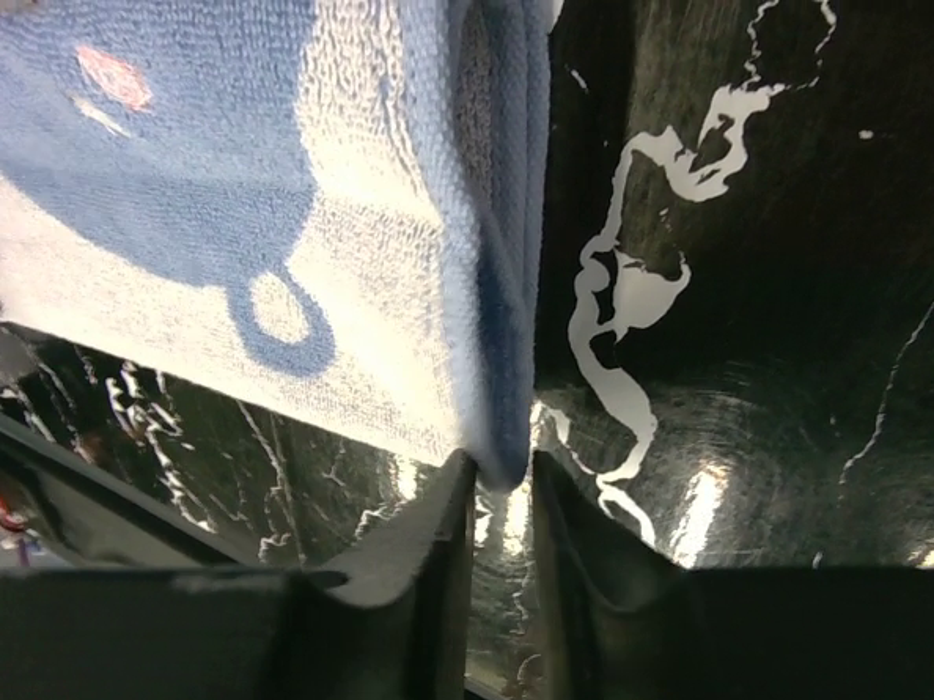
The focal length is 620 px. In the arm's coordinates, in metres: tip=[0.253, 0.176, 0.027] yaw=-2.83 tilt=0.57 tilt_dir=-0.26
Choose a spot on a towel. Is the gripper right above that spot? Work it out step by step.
Towel: at (271, 203)
Where the gripper would land: (502, 464)
Offset right in the image ≈ -0.053 m
Offset up in the image ≈ 0.058 m
Image right, in the arm's axes = (cos(yaw), sin(yaw)) = (cos(-2.83), sin(-2.83)) = (-0.952, -0.307)
Image up, in the arm's axes = (-sin(yaw), cos(yaw)) = (0.307, -0.952)
Move = offset right · image right + offset up · image up = -0.053 · (-0.952, -0.307) + 0.058 · (0.307, -0.952) = (0.068, -0.039) m
Target = tip + move = (0.253, 0.176) + (0.068, -0.039) = (0.321, 0.137) m
Length of the move = √(0.068² + (-0.039)²) = 0.078 m
Lined up (within 0.02 m)? 0.078 ≥ 0.02, so no
